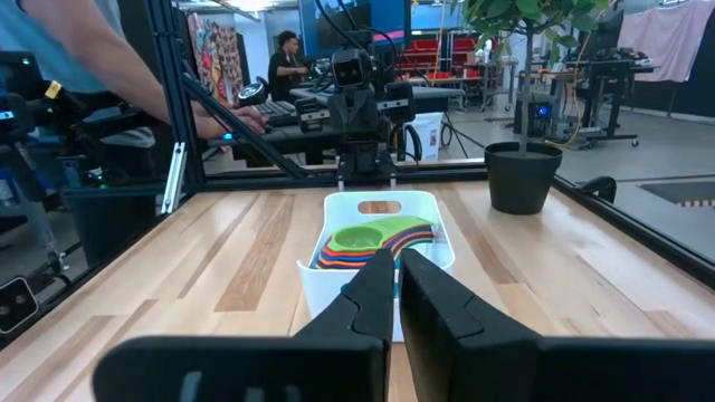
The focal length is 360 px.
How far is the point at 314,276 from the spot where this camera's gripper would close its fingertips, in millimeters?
209

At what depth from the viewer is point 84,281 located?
446 mm

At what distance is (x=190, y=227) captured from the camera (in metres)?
0.594

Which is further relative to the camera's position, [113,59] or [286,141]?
[286,141]

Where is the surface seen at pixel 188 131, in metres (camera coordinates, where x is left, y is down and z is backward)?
(0.349, -0.146, -0.717)

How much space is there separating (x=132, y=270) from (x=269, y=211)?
23.5cm

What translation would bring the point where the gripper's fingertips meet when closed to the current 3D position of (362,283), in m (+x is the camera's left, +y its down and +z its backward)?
(0.011, -0.001, 0.029)

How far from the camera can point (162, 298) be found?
40.6cm

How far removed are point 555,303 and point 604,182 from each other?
38.3 cm

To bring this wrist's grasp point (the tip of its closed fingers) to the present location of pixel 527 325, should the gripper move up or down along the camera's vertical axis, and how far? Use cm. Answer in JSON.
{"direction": "down", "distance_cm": 9.7}

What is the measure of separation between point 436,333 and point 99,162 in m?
0.903

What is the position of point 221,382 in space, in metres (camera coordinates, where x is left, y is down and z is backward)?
(0.013, 0.017, -0.034)

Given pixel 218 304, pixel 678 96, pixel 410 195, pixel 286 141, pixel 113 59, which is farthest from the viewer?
pixel 678 96

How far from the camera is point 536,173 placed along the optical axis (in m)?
0.562

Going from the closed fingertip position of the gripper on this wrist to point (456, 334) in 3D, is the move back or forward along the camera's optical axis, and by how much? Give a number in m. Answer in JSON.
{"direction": "back", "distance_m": 0.050}

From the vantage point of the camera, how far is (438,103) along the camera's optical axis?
1.251 meters

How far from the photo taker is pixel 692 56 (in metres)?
3.900

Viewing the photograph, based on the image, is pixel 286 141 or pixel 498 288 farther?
pixel 286 141

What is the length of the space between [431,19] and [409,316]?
4330mm

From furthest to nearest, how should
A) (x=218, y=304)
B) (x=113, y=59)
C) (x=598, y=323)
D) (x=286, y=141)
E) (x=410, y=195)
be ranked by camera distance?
(x=286, y=141)
(x=113, y=59)
(x=410, y=195)
(x=218, y=304)
(x=598, y=323)

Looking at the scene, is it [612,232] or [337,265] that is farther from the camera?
[612,232]

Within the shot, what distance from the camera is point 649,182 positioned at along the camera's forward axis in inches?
115.99

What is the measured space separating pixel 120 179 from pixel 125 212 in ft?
0.243

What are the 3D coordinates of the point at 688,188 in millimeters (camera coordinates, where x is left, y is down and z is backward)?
(-2546, -127, -2793)

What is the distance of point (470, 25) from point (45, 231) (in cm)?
253.7

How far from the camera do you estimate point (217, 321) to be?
0.366 metres

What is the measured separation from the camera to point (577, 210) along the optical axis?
0.596m
